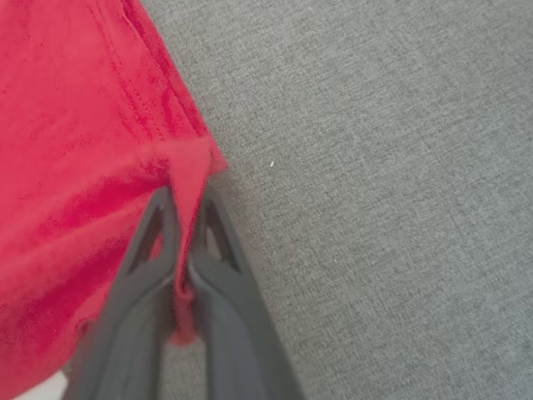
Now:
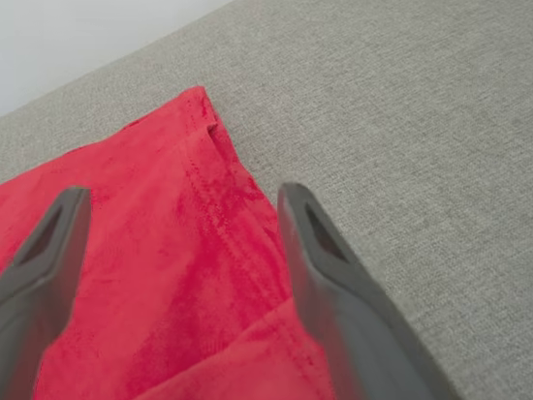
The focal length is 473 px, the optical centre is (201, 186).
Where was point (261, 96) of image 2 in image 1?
out of view
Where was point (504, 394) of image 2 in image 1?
[241, 54]
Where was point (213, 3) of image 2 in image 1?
out of view
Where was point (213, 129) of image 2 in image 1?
out of view
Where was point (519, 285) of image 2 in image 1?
out of view
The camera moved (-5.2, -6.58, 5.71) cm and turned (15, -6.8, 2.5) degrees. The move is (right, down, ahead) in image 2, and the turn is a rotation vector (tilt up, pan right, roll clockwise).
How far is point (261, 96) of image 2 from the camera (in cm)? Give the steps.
Same point in image 1: out of view, so can't triangulate
Estimated depth ≈ 26.4 cm
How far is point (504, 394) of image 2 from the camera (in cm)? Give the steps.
Same point in image 1: (241, 54)
Lens distortion: too large to triangulate
Estimated depth ≈ 13.8 cm
